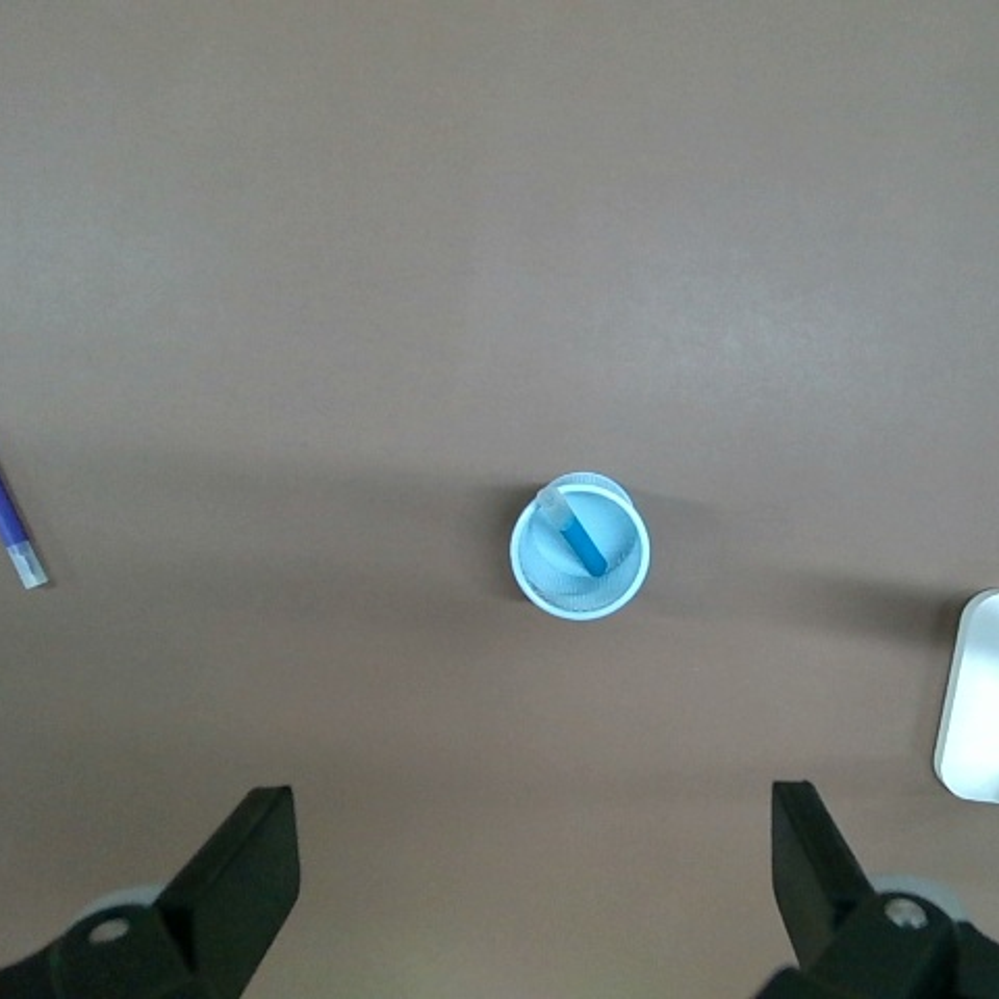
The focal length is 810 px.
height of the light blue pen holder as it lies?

Its top is 90 millimetres up.

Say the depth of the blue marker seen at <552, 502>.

Around 504 millimetres.

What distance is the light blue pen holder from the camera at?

I'd estimate 590 millimetres.

